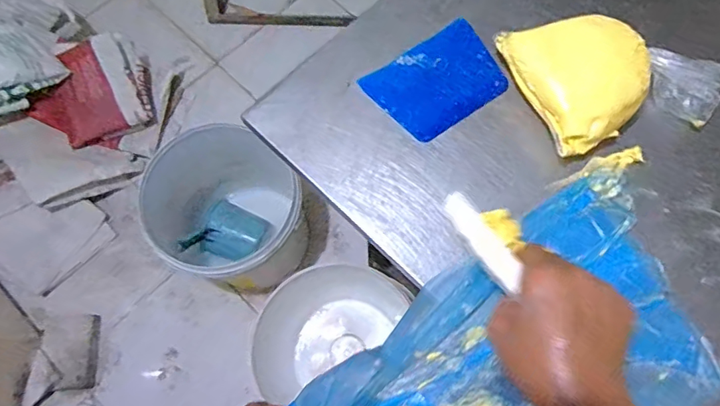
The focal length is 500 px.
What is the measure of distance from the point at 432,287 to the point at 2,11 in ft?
5.92

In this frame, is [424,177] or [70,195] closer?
[424,177]

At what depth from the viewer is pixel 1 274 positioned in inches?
58.50

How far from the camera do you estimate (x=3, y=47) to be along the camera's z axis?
1625mm

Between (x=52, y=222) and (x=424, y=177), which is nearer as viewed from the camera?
(x=424, y=177)

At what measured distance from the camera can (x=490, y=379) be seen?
396mm

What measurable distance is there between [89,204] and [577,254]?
149.0 centimetres

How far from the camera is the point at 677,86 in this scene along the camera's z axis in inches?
18.29

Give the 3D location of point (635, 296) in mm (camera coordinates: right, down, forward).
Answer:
(236, 79, 414)

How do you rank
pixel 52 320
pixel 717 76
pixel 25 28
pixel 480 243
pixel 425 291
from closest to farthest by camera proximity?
pixel 480 243
pixel 425 291
pixel 717 76
pixel 52 320
pixel 25 28

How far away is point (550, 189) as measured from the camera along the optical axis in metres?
0.47

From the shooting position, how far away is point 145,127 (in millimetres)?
1585

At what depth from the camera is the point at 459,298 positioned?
1.356 feet

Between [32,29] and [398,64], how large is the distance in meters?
1.72

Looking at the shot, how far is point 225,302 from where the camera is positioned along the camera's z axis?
4.690 ft

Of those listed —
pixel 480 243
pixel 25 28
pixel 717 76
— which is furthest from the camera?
pixel 25 28

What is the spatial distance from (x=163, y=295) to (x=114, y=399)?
301 mm

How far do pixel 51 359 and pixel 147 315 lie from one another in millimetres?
265

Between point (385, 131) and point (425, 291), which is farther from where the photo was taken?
point (385, 131)

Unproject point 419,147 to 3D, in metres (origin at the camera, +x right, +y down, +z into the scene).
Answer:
(0.058, -0.053, 0.481)

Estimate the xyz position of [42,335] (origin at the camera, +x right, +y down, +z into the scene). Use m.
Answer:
(-0.868, 0.365, 1.421)

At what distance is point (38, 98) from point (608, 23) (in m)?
1.60

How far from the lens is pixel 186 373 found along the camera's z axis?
1.43 m
